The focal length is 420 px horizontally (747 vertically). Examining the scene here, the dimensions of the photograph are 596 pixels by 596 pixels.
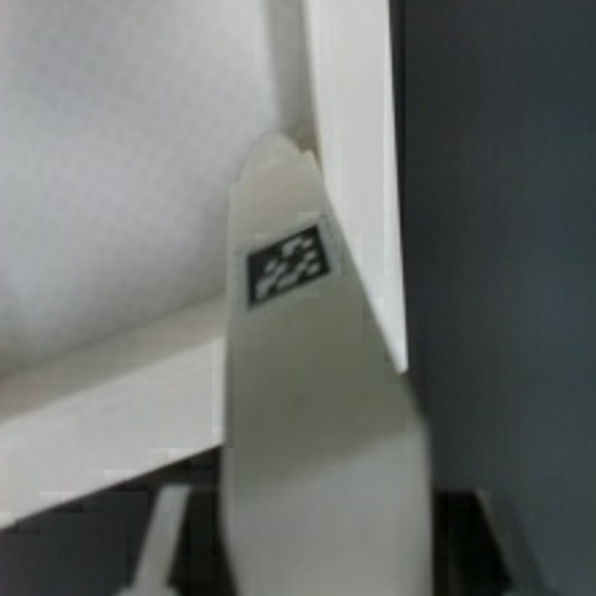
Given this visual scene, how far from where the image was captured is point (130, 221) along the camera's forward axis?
18.4 centimetres

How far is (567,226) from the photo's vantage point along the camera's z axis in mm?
200

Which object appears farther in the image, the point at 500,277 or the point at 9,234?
the point at 500,277

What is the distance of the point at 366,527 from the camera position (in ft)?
0.250

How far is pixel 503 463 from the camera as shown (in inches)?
9.06

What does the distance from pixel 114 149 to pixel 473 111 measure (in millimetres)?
153

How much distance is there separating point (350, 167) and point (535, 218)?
0.100 meters

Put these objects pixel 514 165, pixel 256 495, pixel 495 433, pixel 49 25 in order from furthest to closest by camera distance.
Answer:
pixel 495 433 → pixel 514 165 → pixel 49 25 → pixel 256 495

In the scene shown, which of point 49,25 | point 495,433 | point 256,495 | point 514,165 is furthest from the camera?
point 495,433

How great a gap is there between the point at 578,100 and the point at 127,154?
195 mm

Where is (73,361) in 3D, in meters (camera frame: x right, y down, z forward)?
(-0.098, 0.016, 0.188)

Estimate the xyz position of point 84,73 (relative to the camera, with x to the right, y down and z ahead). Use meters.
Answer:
(-0.084, -0.050, 0.169)

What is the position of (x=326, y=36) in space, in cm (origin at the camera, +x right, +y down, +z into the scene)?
(1.0, -5.1, 14.6)

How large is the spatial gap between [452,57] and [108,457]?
172 millimetres

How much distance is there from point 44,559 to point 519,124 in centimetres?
26.3

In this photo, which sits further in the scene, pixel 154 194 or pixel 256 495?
pixel 154 194

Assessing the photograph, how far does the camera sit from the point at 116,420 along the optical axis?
0.577 feet

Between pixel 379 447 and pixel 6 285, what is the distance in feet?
0.597

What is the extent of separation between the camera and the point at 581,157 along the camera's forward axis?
0.192m

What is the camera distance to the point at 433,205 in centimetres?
19.3

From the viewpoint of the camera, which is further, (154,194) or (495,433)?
(495,433)

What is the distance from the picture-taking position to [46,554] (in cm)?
22.4

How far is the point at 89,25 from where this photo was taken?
16.5cm
